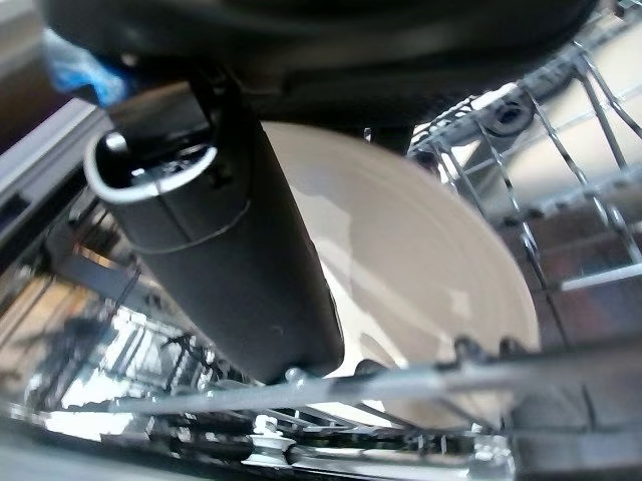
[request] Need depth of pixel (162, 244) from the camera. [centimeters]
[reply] Around 6.1 centimeters.
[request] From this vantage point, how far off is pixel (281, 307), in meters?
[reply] Its depth is about 0.072 meters.
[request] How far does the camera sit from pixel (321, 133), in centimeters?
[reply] Somewhere near 9.2 centimeters.
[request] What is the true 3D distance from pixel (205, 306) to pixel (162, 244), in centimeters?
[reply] The distance is about 1.8 centimeters.
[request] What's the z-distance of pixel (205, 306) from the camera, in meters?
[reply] About 0.071 meters from the camera.
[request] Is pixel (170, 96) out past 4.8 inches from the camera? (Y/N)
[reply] N
